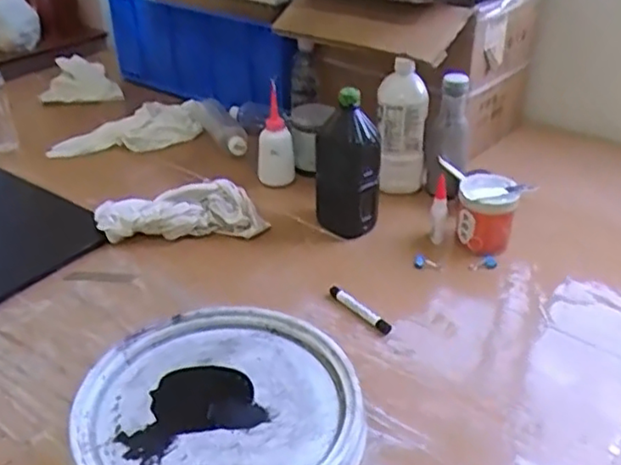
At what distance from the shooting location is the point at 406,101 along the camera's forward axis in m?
1.051

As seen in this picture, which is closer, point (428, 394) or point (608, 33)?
point (428, 394)

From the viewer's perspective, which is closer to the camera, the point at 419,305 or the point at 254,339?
the point at 254,339

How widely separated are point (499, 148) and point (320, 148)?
49.3 cm

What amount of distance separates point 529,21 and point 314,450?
899 mm

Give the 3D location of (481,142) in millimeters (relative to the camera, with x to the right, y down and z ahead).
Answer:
(327, -173, 1263)

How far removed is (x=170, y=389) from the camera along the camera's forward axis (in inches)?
29.11

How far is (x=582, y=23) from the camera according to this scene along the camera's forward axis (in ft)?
4.398

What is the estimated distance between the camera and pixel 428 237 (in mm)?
1026

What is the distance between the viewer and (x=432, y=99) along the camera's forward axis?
1.045 metres

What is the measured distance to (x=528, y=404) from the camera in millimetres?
745

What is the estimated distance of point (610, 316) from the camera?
86.8 centimetres

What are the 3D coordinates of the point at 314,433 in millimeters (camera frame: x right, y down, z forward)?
(4, 206, 677)

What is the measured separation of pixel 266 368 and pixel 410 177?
0.492m

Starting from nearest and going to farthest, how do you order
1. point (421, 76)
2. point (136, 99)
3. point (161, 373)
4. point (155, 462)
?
1. point (155, 462)
2. point (161, 373)
3. point (421, 76)
4. point (136, 99)

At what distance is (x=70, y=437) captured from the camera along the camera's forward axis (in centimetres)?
67.1

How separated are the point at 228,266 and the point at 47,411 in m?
0.347

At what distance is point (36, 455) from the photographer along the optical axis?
2.276 feet

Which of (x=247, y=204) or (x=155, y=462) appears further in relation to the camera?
(x=247, y=204)

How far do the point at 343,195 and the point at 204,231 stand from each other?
0.222m

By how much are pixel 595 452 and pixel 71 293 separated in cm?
69.8

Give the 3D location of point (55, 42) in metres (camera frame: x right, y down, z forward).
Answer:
(-0.624, -0.464, 1.616)

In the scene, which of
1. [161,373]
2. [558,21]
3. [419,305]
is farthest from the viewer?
[558,21]
